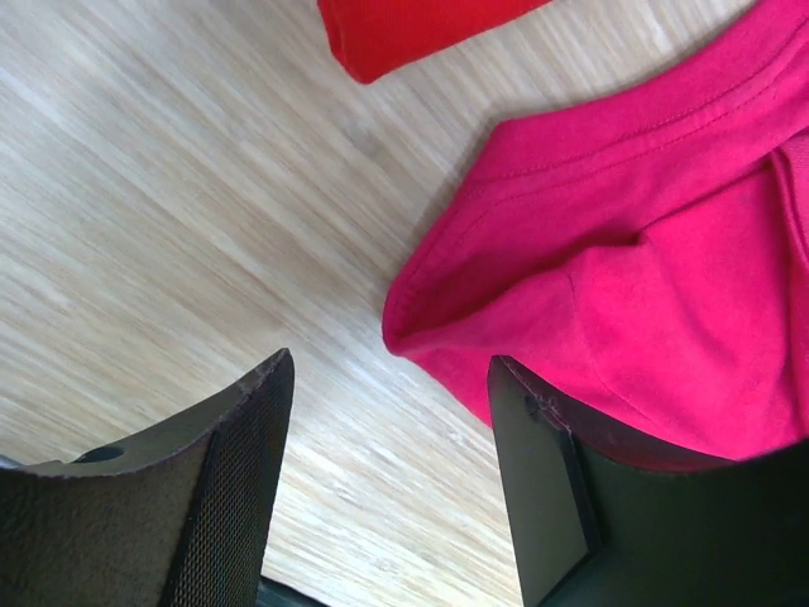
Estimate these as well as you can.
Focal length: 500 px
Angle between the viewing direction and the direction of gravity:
25 deg
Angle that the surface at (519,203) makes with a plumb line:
87 deg
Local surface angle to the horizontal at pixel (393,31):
29 deg
